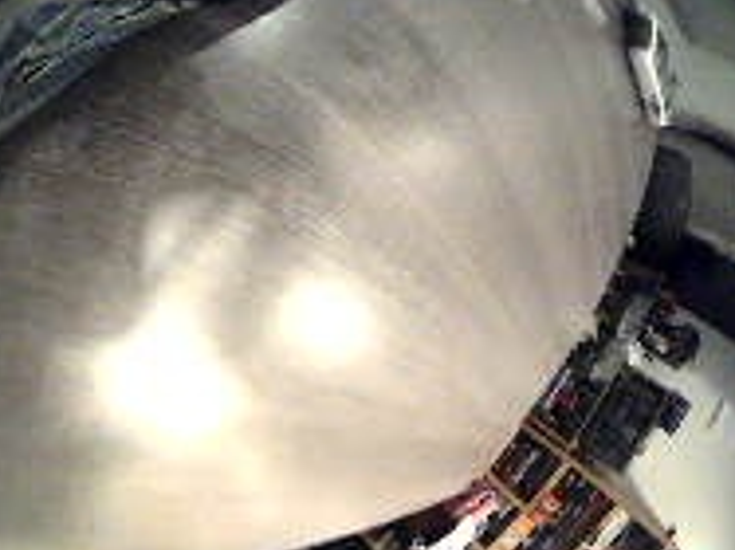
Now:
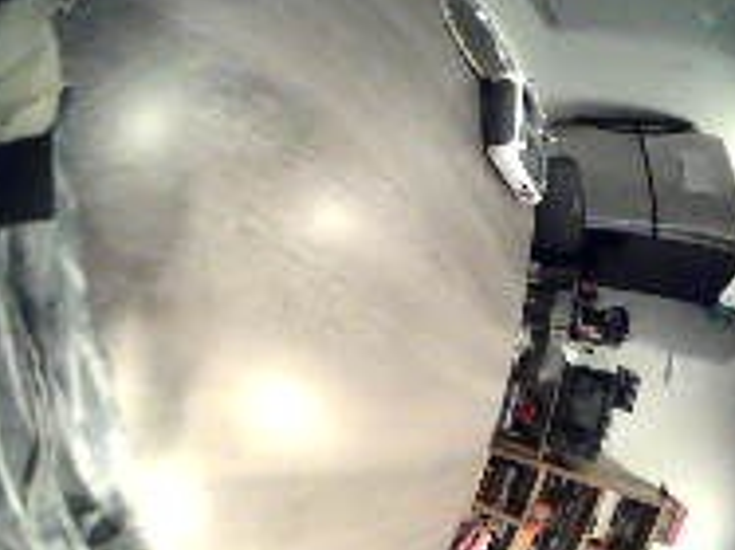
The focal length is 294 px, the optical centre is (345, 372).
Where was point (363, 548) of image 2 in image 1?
[467, 313]
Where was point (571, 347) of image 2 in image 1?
[635, 349]
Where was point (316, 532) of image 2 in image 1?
[447, 200]
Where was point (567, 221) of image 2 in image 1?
[671, 213]
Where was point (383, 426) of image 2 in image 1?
[535, 150]
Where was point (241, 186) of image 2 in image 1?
out of view
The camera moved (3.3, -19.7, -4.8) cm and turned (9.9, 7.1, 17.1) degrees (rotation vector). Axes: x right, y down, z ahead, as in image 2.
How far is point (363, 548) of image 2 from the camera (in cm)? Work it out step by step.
In image 1: (467, 313)
Lens distortion: too large to triangulate
Estimated depth ≈ 26.0 cm
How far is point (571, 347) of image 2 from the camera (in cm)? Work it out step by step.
In image 1: (635, 349)
Lens distortion: too large to triangulate
Estimated depth ≈ 145.2 cm
